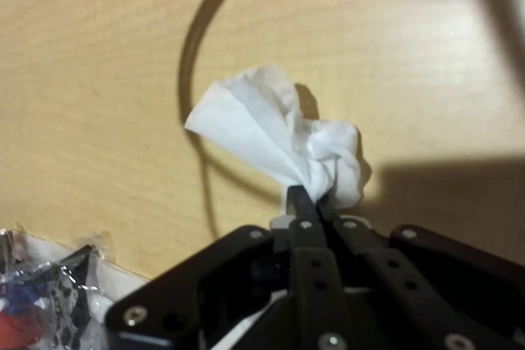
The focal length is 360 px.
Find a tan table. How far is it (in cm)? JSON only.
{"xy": [77, 112], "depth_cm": 27.3}
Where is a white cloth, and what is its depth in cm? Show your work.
Location: (264, 119)
Edge pixels: (211, 84), (361, 189)
Size in the image = √((361 - 211)² + (189 - 84)²) = 183 px
Real size ≈ 8.2 cm
Depth = focal length · real size / size in the image = 360 · 8.2 / 183 = 16.1 cm
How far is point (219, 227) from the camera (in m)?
0.216
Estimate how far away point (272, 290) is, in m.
0.126
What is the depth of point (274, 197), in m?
0.192
